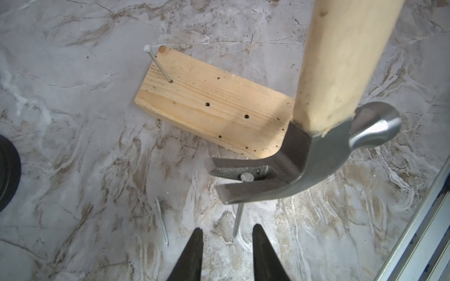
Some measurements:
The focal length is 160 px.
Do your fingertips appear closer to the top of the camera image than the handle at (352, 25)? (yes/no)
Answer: no
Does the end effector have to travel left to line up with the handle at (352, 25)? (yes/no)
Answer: no
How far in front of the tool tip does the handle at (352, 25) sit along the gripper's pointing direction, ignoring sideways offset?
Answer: 7 millimetres
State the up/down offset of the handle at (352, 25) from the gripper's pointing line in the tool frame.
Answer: up: 99 millimetres
